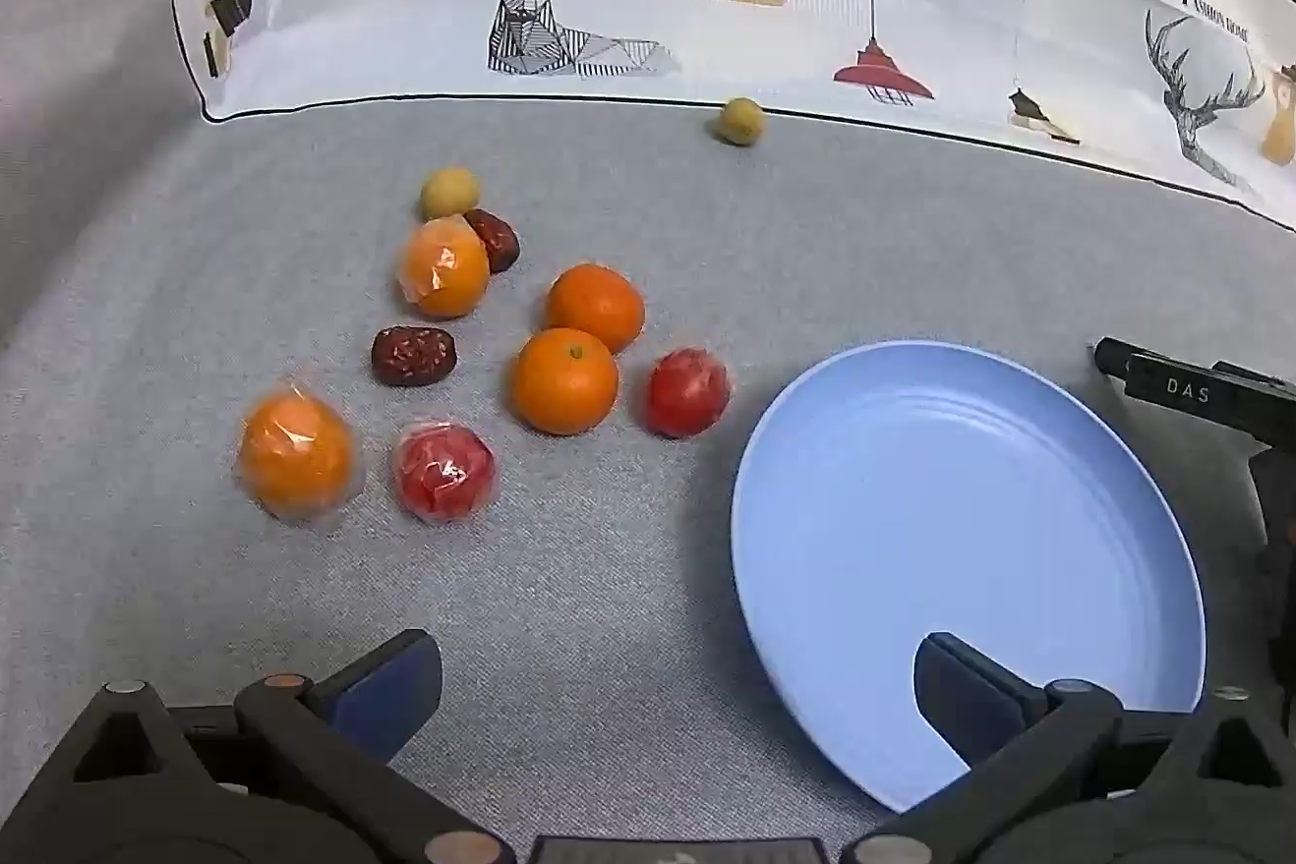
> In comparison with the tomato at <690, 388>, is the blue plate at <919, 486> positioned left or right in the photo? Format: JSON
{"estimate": "right"}
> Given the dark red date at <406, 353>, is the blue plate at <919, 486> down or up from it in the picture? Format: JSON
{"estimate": "down"}
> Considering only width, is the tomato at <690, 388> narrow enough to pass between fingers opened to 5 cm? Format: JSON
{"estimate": true}
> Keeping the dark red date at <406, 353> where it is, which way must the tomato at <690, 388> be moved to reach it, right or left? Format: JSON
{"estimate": "left"}
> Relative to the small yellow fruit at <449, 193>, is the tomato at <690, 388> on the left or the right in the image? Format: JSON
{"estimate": "right"}
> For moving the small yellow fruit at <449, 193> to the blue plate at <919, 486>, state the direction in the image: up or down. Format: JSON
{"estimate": "down"}
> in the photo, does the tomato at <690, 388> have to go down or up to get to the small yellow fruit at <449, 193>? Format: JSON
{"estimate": "up"}
